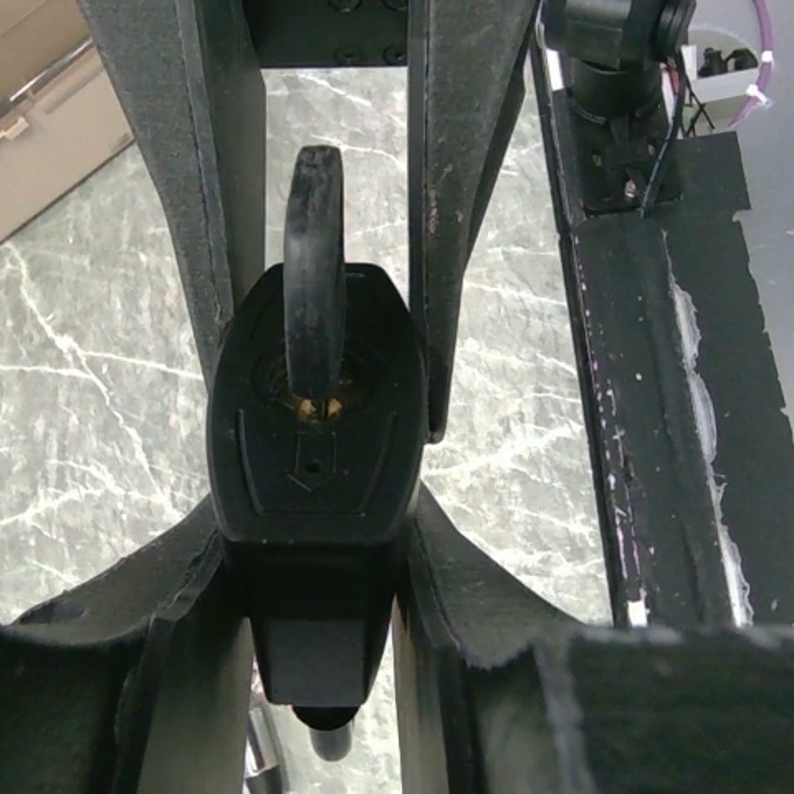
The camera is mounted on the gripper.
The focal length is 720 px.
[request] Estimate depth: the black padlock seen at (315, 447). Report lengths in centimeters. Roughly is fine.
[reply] Roughly 9 cm from the viewpoint.
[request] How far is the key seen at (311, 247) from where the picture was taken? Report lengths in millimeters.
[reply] 87 mm or so.
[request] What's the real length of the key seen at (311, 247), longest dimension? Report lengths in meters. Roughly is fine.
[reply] Around 0.03 m, longest side.
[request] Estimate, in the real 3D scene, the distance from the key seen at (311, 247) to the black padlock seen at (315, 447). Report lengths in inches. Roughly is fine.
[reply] Just about 1 in.
